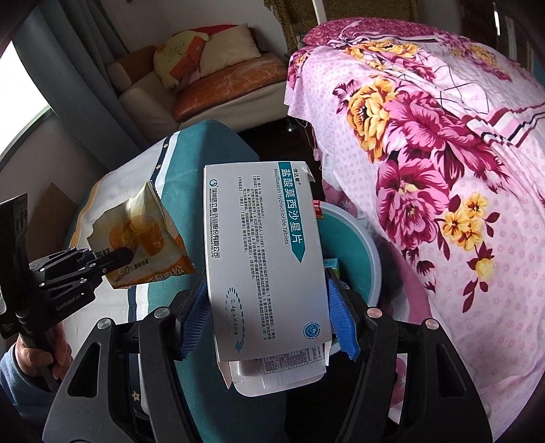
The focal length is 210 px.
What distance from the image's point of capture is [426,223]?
0.167 m

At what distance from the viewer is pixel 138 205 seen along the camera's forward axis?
172 mm

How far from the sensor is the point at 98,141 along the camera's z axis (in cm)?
65.5

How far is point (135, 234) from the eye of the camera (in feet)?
0.574

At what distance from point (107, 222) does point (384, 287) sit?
39.7 centimetres

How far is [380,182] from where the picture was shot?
236 millimetres

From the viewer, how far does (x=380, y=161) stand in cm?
23.6

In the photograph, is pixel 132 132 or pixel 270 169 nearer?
pixel 270 169

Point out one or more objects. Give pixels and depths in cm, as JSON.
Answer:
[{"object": "medicine box", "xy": [262, 252], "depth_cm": 10.5}]

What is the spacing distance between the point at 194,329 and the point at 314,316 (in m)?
0.059

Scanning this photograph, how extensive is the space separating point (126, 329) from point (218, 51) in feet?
5.003

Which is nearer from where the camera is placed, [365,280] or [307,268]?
[307,268]

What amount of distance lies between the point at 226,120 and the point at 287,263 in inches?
41.78

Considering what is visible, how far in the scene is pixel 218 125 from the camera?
512mm

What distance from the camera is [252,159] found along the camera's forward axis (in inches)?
22.29

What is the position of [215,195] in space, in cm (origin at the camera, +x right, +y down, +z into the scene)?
(-2.9, -1.4, 11.2)

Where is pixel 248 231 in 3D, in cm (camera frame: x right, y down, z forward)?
(-1.0, 0.6, 10.7)

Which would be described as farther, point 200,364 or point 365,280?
point 365,280
